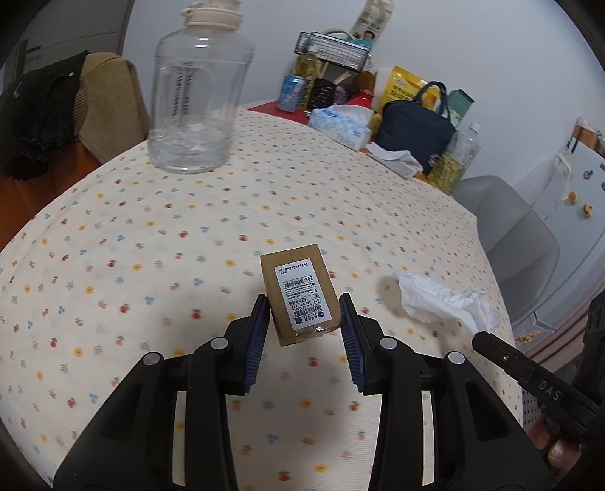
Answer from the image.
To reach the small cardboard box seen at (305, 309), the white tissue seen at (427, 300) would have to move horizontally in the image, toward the left.
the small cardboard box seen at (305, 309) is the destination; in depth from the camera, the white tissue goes closer
